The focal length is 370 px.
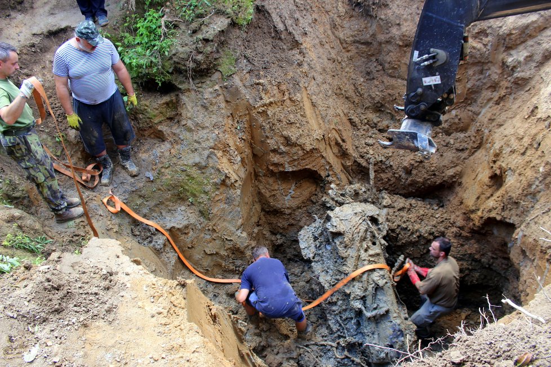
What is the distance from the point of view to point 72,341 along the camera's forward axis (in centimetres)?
234

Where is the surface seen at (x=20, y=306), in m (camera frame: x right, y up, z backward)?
(-1.70, -0.82, -2.47)

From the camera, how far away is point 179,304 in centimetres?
257

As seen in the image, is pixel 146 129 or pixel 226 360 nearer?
pixel 226 360

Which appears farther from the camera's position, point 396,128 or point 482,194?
point 396,128

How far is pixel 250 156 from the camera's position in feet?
16.2

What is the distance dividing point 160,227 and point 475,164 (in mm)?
4072

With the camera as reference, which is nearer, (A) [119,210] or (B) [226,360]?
(B) [226,360]

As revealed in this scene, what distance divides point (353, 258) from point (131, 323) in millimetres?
2595

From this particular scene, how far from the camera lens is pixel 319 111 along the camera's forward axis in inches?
200

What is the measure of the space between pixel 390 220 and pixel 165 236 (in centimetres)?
295

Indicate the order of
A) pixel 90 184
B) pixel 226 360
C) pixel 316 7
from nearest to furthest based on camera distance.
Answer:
pixel 226 360 < pixel 90 184 < pixel 316 7

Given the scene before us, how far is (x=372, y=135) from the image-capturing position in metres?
5.58

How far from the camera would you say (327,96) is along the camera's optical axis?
525cm

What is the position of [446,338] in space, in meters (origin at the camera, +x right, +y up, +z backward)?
(2.27, -2.06, -4.94)

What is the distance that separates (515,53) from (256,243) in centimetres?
401

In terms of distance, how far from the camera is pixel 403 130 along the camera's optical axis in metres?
3.35

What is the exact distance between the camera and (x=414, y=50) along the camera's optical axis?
313 cm

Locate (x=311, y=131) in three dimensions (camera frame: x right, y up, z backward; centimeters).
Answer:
(47, 69, -491)

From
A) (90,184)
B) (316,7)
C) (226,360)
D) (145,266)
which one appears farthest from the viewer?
(316,7)

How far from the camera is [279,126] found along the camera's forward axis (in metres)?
4.80

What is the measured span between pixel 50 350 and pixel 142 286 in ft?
2.09

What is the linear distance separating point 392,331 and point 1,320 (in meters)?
3.40
